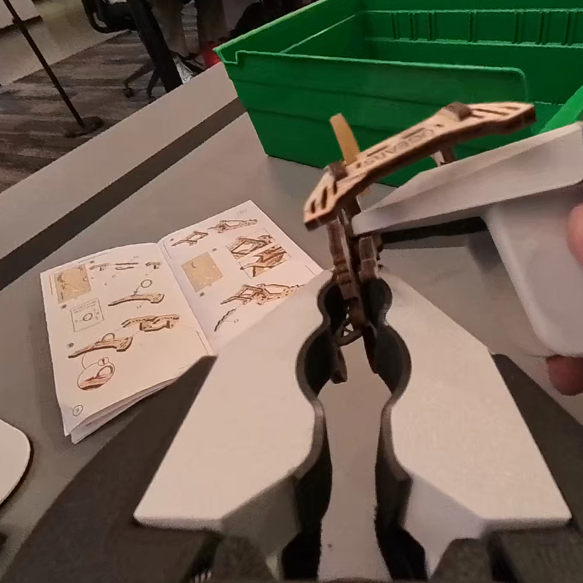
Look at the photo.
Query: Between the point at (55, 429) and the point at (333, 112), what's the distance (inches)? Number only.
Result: 11.5
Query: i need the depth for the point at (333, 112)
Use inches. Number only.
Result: 13.9
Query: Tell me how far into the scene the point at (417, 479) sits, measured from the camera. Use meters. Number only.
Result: 0.064
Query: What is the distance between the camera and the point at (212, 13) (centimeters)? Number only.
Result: 290.4
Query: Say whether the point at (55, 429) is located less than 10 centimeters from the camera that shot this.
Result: no
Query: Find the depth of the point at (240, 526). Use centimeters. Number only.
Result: 6.3
